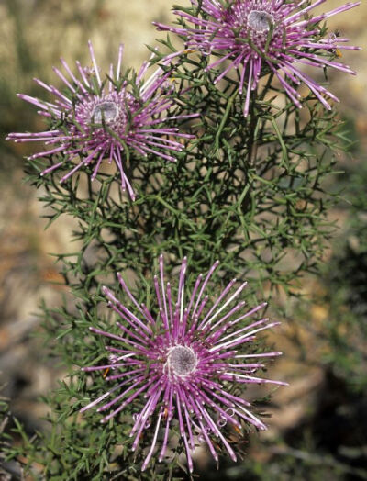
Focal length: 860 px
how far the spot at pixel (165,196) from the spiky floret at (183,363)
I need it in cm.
6.3 cm
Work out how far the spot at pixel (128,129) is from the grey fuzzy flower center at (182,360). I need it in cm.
6.4 cm
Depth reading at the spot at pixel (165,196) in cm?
27.1 cm
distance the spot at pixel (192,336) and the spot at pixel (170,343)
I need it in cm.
0.6 cm
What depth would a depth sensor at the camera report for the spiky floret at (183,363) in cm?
22.9 cm
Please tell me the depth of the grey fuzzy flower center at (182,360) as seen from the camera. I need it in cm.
22.9 cm
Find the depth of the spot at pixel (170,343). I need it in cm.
23.6 cm
